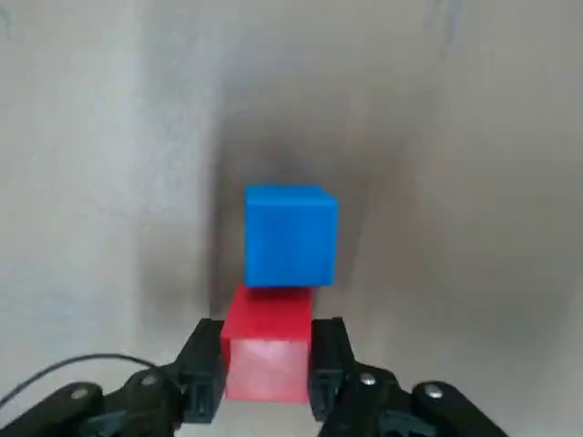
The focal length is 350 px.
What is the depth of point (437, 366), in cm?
19.9
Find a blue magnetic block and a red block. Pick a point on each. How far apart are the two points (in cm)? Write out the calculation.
Blue magnetic block: at (292, 220), depth ≈ 13.2 cm
Red block: at (266, 336), depth ≈ 11.9 cm
Difference across the image ≈ 4.0 cm
Depth difference = 13.2 − 11.9 = 1.3 cm
Total distance = √(difference across the image² + depth difference²) = √(4.0² + 1.3²) = 4.2 cm
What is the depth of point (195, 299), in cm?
17.0
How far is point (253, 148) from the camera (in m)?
0.155
